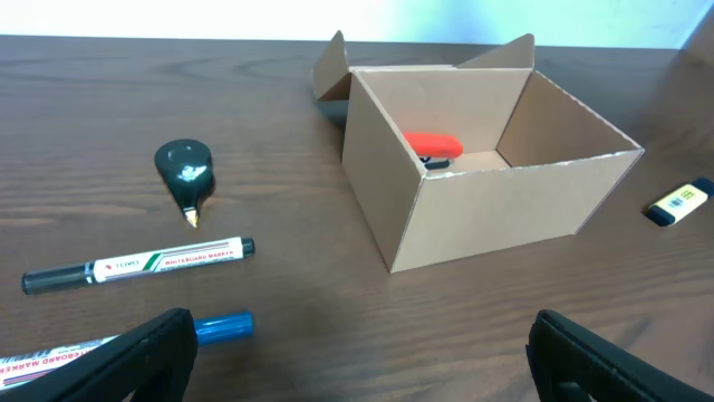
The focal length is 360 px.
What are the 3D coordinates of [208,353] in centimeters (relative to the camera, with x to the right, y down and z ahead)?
(-9.2, 9.2, 21.7)

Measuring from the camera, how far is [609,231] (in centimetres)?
34.8

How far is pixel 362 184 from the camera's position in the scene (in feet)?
1.022

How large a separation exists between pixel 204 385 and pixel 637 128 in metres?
0.615

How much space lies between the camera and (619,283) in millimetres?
303

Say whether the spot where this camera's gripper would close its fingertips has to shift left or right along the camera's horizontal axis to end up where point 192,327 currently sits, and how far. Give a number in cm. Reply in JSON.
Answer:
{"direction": "left", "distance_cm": 4.4}

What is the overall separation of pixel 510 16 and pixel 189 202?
657mm

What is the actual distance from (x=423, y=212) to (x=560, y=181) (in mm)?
109

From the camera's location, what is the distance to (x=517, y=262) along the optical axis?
0.303 meters

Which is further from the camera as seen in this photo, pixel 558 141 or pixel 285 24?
pixel 285 24

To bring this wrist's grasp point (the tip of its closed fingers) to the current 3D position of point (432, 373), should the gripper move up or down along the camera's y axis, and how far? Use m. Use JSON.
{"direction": "down", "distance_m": 0.075}

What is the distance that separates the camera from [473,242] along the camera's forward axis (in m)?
0.284

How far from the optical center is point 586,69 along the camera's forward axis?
0.659 meters

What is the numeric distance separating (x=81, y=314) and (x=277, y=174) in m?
0.179

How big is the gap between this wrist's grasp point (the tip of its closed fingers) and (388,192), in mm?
167

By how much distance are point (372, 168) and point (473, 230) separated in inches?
3.54

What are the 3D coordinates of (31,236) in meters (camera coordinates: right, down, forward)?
(-0.236, 0.025, 0.258)

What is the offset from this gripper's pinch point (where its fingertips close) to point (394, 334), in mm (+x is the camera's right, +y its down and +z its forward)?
(24, 55, 148)

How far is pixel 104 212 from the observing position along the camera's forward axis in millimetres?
281

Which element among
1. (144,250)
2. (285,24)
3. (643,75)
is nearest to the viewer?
(144,250)

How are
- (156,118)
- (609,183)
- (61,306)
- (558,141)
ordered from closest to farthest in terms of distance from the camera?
(61,306) < (609,183) < (558,141) < (156,118)

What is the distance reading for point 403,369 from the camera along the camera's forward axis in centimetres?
22.7

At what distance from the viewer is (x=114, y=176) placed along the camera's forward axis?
0.309 metres

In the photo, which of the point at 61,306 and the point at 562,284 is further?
the point at 562,284

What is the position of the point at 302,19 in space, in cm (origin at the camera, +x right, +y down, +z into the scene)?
(-8.9, -28.4, 56.2)

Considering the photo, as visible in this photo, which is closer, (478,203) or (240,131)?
(478,203)

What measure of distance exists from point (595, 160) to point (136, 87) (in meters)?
0.462
